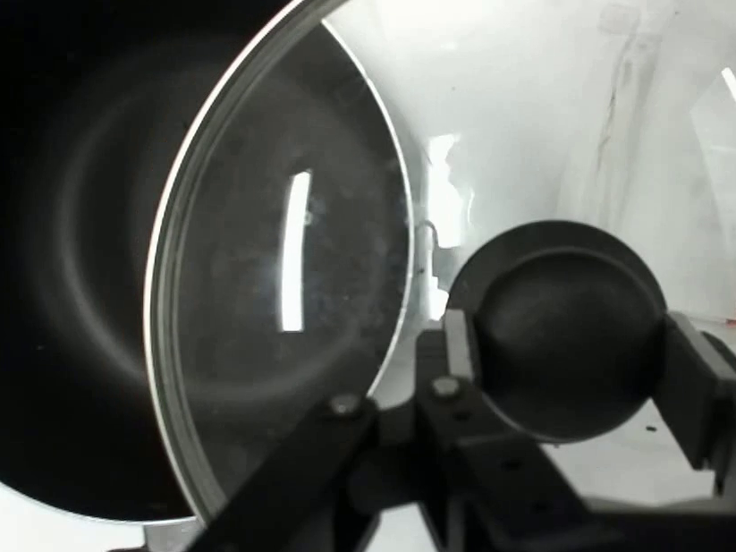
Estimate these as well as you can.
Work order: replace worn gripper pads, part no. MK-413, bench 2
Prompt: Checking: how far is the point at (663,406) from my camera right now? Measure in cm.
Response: 15.0

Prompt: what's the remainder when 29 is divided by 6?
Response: 5

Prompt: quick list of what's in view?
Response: pot, clear lid, black knob, gripper

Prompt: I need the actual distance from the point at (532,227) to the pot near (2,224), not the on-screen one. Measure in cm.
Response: 32.0

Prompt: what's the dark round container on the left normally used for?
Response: cooking food

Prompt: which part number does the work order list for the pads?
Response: The part number listed is MK-413.

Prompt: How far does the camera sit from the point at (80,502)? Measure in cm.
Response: 32.3

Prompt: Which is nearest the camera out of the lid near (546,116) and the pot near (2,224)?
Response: lid

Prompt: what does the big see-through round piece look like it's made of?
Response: It looks like clear glass with a shiny metal rim.

